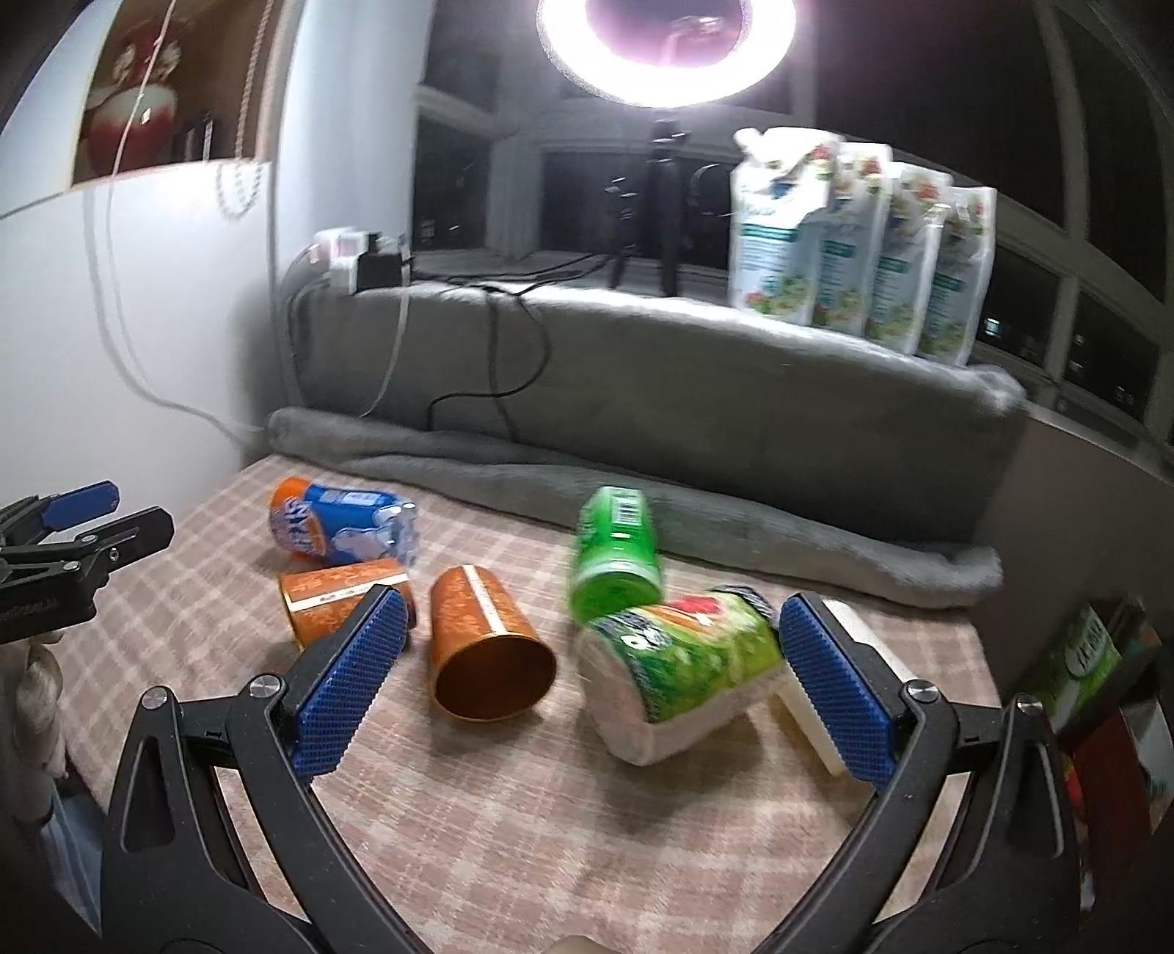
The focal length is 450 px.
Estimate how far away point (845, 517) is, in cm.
37.4
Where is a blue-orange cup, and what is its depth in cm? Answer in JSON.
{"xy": [344, 521], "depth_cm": 30.5}
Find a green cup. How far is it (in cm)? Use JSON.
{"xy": [616, 547], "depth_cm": 29.6}
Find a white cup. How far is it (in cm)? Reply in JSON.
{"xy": [808, 724], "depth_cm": 20.8}
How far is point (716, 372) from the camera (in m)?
0.36
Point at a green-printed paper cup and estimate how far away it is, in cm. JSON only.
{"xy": [682, 668], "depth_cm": 19.1}
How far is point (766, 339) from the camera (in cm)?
33.9
